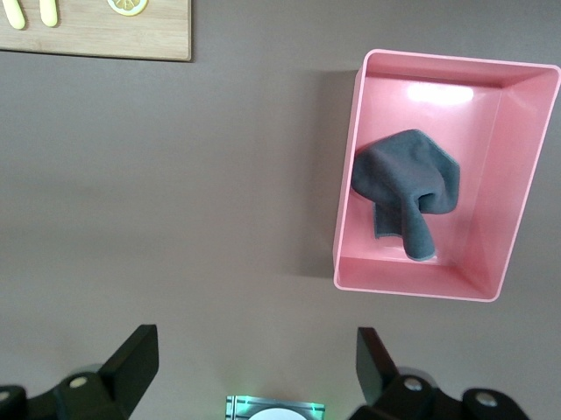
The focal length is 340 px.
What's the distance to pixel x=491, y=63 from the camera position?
40.7 cm.
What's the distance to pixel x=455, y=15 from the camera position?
47.9 cm.
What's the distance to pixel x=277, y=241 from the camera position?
57.8 cm.
